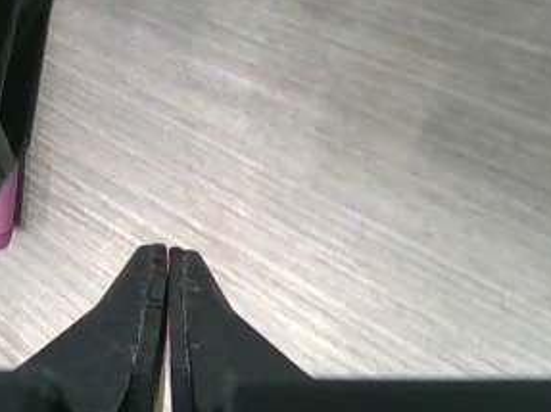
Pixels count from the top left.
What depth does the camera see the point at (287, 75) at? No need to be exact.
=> 0.18 metres
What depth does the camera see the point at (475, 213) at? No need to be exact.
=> 0.16 metres
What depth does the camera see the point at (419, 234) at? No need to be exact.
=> 0.17 metres
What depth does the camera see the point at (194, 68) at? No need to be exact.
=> 0.20 metres
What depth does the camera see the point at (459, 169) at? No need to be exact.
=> 0.16 metres
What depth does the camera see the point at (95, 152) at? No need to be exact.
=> 0.23 metres
